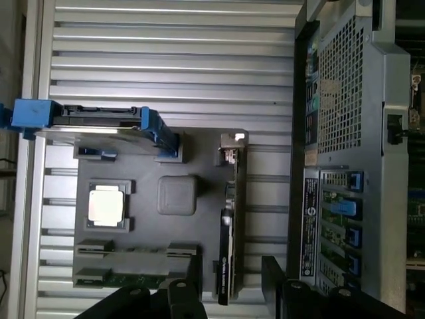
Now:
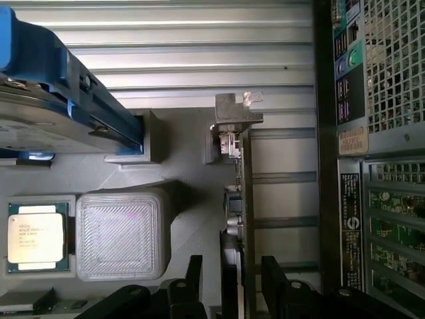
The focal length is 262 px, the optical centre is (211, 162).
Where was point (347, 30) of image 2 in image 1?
[313, 85]
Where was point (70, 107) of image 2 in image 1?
[155, 137]
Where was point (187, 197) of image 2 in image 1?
[202, 187]
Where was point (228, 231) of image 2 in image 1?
[226, 207]
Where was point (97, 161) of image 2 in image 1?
[145, 160]
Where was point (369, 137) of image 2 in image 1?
[317, 156]
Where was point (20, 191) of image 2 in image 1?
[94, 175]
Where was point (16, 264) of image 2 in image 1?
[93, 222]
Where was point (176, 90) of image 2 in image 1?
[199, 114]
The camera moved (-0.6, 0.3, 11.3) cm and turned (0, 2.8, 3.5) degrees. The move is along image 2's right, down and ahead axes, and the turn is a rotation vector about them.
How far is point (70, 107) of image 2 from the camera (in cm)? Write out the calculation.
Same point in image 1: (155, 137)
Lens distortion: small
Corrected for the turn = (155, 137) rotated by (0, -2.8, -3.5) degrees = (140, 141)
Disparity in x = 140 - 70 = 70 px
Pixels from centre = 140 - 211 = -71 px
Depth = (focal length * move right - pixels from centre * move ahead) / disparity = (262 * (-0.6) - (-71) * 11.3) / 70 = (-157.2 - (-802.3)) / 70 = 645.1 / 70 = 9.2 cm
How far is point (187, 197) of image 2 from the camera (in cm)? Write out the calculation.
Same point in image 1: (202, 187)
Lens distortion: small
Corrected for the turn = (202, 187) rotated by (0, -2.8, -3.5) degrees = (191, 188)
Disparity in y = 188 - 197 = -9 px, too small to triangulate
Estimated depth ≈ 22.3 cm
